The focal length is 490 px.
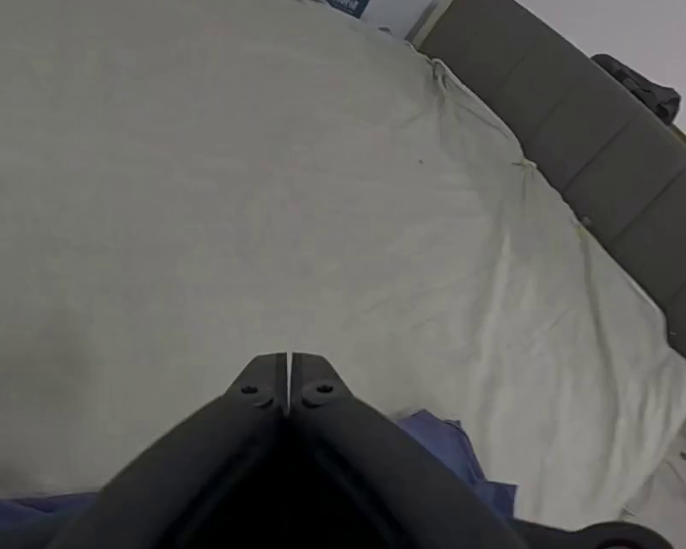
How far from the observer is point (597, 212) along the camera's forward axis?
0.92 m

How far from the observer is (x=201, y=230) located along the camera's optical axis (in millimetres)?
392

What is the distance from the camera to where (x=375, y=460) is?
0.08 metres

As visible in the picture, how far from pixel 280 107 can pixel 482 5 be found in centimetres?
83.9

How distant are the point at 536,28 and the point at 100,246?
1093mm

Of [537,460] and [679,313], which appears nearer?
[537,460]

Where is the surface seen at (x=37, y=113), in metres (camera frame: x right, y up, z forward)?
(-0.260, 0.125, 0.342)

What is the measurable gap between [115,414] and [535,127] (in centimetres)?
102.8

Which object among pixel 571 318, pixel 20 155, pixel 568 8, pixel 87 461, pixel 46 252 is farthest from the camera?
pixel 568 8

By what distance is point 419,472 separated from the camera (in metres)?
0.08

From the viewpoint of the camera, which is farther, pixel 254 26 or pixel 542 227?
pixel 542 227

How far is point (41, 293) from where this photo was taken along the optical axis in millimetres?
270

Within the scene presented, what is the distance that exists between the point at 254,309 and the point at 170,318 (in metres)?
0.07

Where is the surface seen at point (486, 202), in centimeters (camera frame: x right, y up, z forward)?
(23.9, 11.2, 78.7)

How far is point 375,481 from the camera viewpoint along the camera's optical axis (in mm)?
74

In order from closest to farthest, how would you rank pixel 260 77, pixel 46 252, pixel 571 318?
pixel 46 252 < pixel 260 77 < pixel 571 318

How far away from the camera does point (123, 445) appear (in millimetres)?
255

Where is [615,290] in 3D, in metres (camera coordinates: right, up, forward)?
(0.499, -0.055, 0.823)

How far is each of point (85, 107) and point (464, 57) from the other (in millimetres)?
1039

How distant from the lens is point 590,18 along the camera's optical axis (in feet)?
5.45

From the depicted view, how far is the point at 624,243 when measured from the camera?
87.7 cm

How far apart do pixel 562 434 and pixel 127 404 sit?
0.47 metres
